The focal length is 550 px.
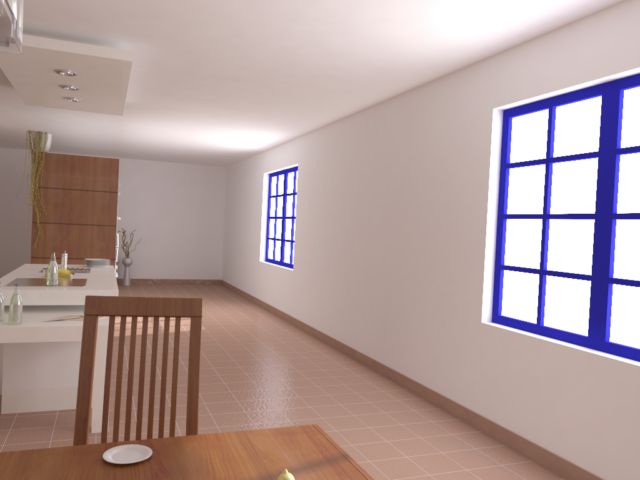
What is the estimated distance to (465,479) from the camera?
2.92 metres

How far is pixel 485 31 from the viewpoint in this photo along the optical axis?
328cm

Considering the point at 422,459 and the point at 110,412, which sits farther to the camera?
the point at 110,412

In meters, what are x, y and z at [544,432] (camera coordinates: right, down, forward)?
(1.28, 1.10, 3.17)

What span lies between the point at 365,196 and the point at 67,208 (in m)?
3.50

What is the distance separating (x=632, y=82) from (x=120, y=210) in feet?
32.6

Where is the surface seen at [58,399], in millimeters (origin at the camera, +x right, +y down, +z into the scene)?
(-1733, 1054, 3672)

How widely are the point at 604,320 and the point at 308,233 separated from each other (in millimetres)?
4362

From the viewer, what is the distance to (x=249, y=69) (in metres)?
4.31

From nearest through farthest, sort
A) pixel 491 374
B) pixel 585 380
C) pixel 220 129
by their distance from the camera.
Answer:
pixel 585 380 → pixel 491 374 → pixel 220 129

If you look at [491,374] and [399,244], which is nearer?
[491,374]

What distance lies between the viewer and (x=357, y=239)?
559 cm

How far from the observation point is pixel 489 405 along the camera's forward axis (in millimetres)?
3617

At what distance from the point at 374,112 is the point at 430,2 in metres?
2.44

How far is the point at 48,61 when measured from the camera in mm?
3865

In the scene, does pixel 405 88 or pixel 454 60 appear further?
pixel 405 88

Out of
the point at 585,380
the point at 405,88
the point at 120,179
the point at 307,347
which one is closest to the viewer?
the point at 585,380

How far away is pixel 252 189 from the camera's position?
9669mm

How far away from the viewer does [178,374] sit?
15.3 feet

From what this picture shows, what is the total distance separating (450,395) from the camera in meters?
4.02

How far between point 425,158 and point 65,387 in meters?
3.11

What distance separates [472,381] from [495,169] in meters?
1.45

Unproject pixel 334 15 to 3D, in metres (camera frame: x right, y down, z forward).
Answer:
(0.08, -1.27, 3.14)
